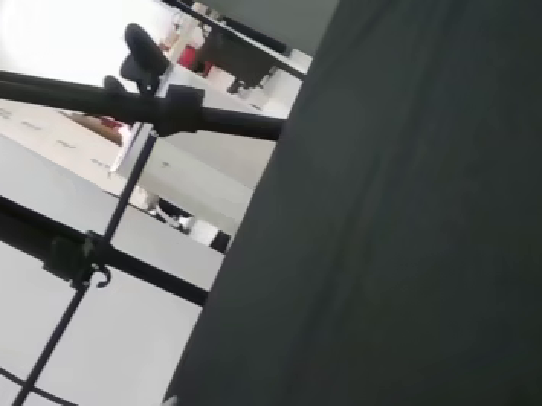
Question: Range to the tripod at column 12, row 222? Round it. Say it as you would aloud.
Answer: Eighty centimetres.

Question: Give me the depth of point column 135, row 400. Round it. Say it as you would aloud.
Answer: Two hundred four centimetres.

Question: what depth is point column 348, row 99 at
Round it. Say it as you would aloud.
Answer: Fifty-four centimetres.

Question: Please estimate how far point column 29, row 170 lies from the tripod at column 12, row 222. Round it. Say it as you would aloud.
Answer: One hundred forty-six centimetres.

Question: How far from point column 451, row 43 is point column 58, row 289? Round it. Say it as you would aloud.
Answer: One hundred seventy centimetres.

